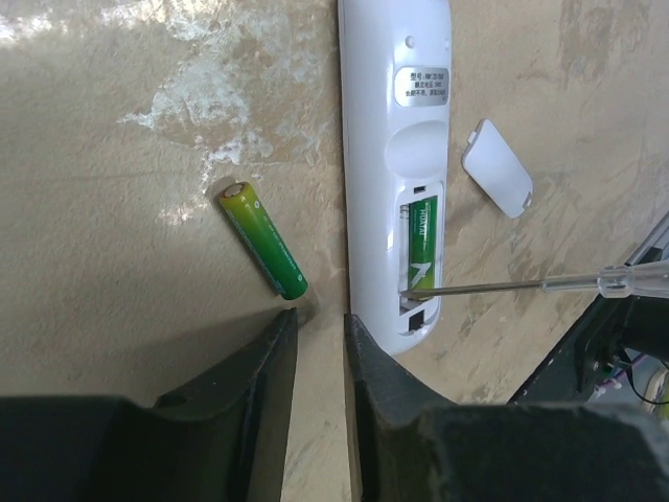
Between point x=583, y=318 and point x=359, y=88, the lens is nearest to point x=359, y=88.
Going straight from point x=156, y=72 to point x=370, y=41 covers 6 cm.
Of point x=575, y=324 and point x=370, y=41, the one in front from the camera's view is point x=370, y=41.
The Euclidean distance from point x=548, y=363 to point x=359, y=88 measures 31 cm.
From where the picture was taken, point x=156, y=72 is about 10 cm away.
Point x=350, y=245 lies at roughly 16 cm from the camera.
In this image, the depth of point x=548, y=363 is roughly 34 cm.
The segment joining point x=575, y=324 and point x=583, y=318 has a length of 1 cm.
